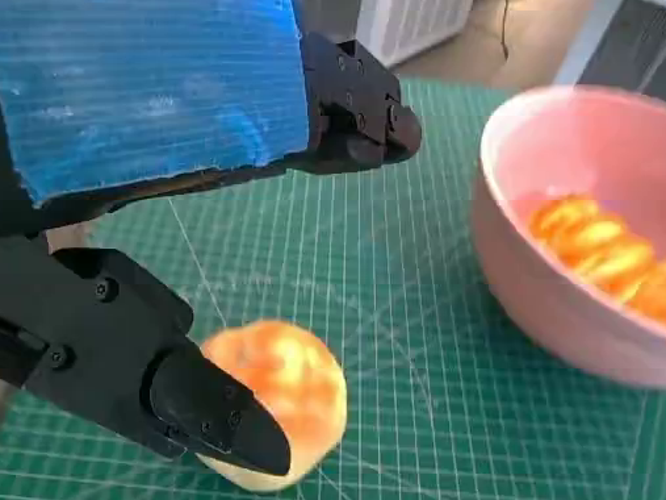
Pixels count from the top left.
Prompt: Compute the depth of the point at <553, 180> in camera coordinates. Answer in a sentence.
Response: I'd say 34.5 centimeters.

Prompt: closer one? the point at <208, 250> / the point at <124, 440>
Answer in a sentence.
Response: It looks like the point at <124, 440> is nearer.

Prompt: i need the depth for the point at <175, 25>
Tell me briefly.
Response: 6.3 centimeters, roughly.

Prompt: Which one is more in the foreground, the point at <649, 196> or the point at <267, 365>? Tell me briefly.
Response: Going with the point at <267, 365>.

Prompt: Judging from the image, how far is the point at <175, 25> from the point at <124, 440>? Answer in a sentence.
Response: They're about 22.6 centimeters apart.

